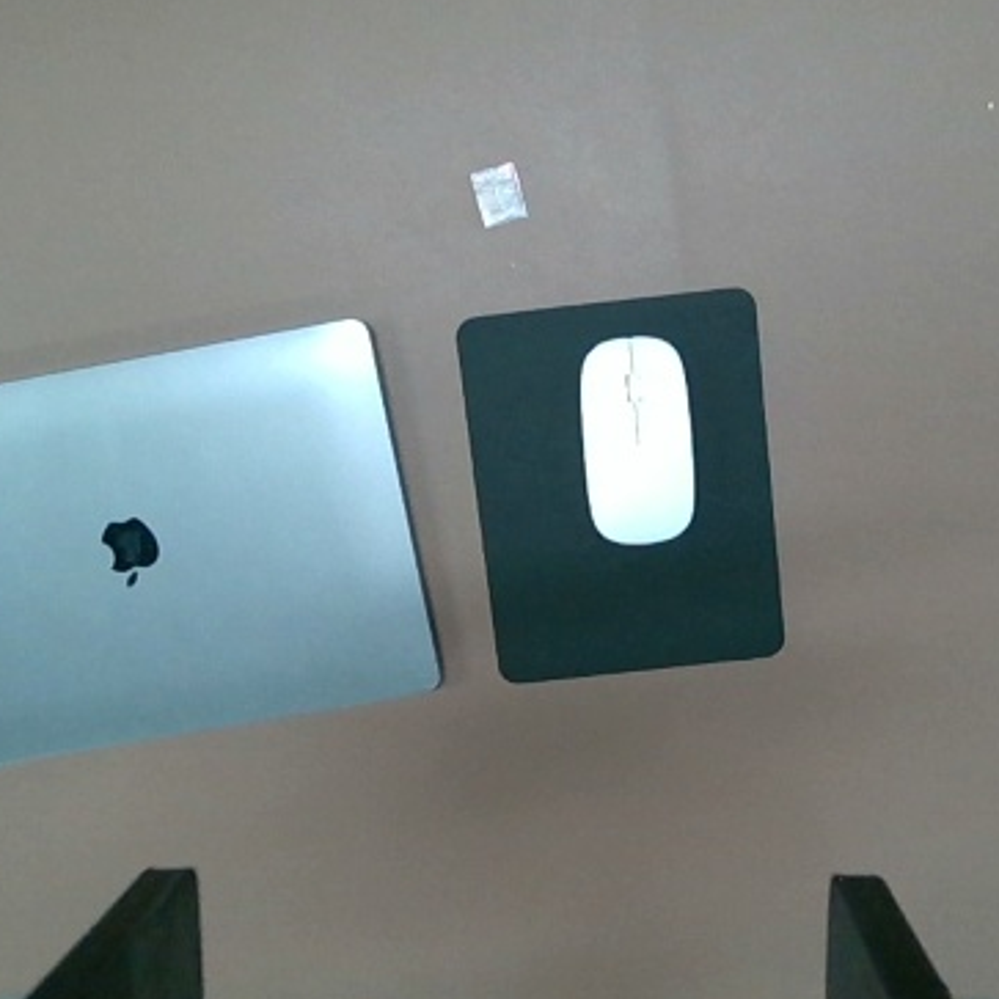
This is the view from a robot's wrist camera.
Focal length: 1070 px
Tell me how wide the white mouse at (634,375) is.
about 5.7 cm
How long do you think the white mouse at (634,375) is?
about 11.4 cm
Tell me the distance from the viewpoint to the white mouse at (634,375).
about 58.2 cm
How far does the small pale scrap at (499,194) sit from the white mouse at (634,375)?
about 12.1 cm
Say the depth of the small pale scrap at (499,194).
about 56.9 cm
